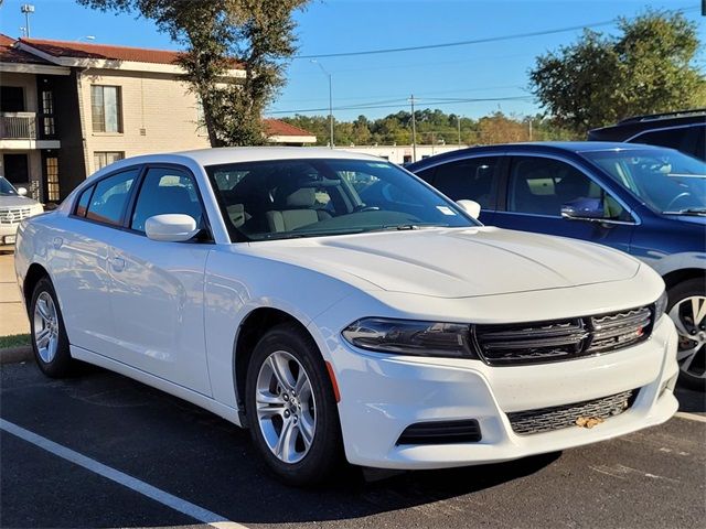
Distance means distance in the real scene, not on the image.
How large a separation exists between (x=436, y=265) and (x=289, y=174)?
1.48 meters

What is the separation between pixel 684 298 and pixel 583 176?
1.27m

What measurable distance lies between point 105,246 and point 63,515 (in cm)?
200

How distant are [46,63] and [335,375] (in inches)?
1243

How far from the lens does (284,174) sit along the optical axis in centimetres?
482

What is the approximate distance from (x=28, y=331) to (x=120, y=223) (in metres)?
3.16

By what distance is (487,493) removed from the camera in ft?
12.0

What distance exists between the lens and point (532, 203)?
634cm

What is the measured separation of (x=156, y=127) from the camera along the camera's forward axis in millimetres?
33844

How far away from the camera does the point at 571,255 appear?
161 inches

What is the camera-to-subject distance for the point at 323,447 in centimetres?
347

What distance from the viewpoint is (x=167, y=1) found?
28.2m

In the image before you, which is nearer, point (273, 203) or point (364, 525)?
point (364, 525)

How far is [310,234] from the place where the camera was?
4.41 metres

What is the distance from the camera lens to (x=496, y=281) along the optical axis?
11.6ft

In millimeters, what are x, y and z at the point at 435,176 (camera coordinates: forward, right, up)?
(7219, 758, 808)

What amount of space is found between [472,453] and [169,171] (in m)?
2.76

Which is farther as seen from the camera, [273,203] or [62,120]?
[62,120]

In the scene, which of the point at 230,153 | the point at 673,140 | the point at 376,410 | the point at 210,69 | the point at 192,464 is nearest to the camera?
the point at 376,410

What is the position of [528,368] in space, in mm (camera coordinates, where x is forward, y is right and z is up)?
(3273, 736, -436)

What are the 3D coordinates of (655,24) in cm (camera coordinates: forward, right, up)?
(3288, 1271, 1007)

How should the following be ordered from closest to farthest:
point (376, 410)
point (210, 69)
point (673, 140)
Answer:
point (376, 410) < point (673, 140) < point (210, 69)

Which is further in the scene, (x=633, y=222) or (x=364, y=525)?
(x=633, y=222)
